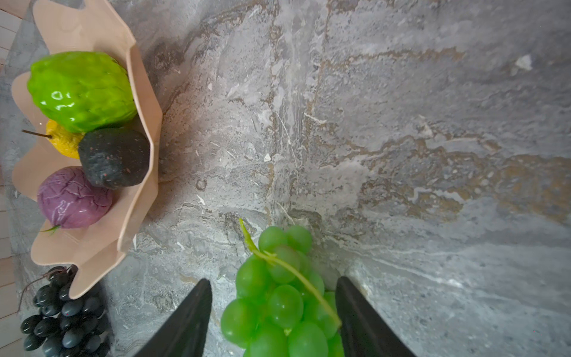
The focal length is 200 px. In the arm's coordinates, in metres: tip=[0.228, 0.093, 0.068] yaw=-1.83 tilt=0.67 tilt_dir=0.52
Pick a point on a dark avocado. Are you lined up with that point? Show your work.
Dark avocado: at (114, 151)
Spot straight below the gripper: (278, 279)
Error right in the image ≈ -0.147 m
Error up in the image ≈ 0.069 m
Image right, in the arm's axes = (cos(yaw), sin(yaw)) = (cos(-1.83), sin(-1.83)) = (-0.256, -0.967)
Image up, in the arm's axes = (-sin(yaw), cos(yaw)) = (0.967, -0.256)
Move = error right × image right + error up × image up = -0.147 × (-0.256, -0.967) + 0.069 × (0.967, -0.256) = (0.104, 0.124) m
New position = tip + move = (0.228, 0.093) + (0.104, 0.124) = (0.332, 0.217) m
Length of the move = √(0.104² + 0.124²) = 0.162 m
Lined up (within 0.02 m)? 0.162 ≥ 0.02, so no
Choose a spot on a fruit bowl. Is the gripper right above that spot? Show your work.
Fruit bowl: at (90, 29)
Spot straight below the gripper: (278, 279)
Error right in the image ≈ -0.197 m
Error up in the image ≈ 0.181 m
Image right, in the arm's axes = (cos(yaw), sin(yaw)) = (cos(-1.83), sin(-1.83)) = (-0.256, -0.967)
Image up, in the arm's axes = (-sin(yaw), cos(yaw)) = (0.967, -0.256)
Move = error right × image right + error up × image up = -0.197 × (-0.256, -0.967) + 0.181 × (0.967, -0.256) = (0.225, 0.144) m
New position = tip + move = (0.228, 0.093) + (0.225, 0.144) = (0.453, 0.237) m
Length of the move = √(0.225² + 0.144²) = 0.267 m
Lined up (within 0.02 m)? 0.267 ≥ 0.02, so no
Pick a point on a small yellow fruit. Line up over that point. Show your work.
Small yellow fruit: at (64, 140)
Spot straight below the gripper: (278, 279)
Error right in the image ≈ -0.228 m
Error up in the image ≈ 0.082 m
Image right, in the arm's axes = (cos(yaw), sin(yaw)) = (cos(-1.83), sin(-1.83)) = (-0.256, -0.967)
Image up, in the arm's axes = (-sin(yaw), cos(yaw)) = (0.967, -0.256)
Move = error right × image right + error up × image up = -0.228 × (-0.256, -0.967) + 0.082 × (0.967, -0.256) = (0.138, 0.199) m
New position = tip + move = (0.228, 0.093) + (0.138, 0.199) = (0.366, 0.292) m
Length of the move = √(0.138² + 0.199²) = 0.242 m
Lined up already (within 0.02 m)? 0.242 ≥ 0.02, so no
